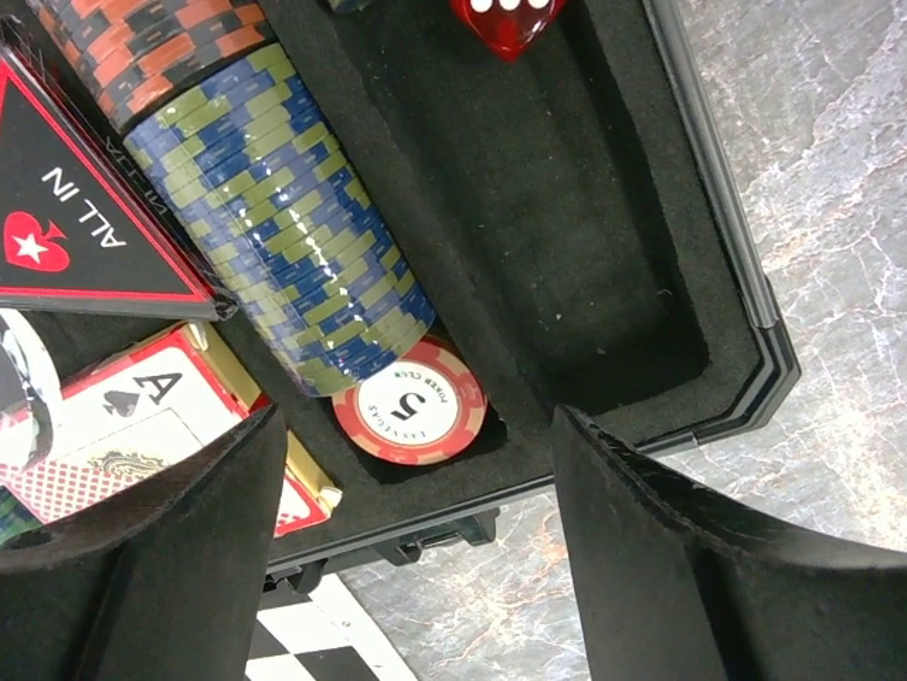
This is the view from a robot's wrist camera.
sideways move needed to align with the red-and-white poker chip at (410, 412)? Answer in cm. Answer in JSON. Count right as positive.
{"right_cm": -0.2}
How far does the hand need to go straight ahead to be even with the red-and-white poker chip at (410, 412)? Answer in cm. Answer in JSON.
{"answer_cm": 0.6}
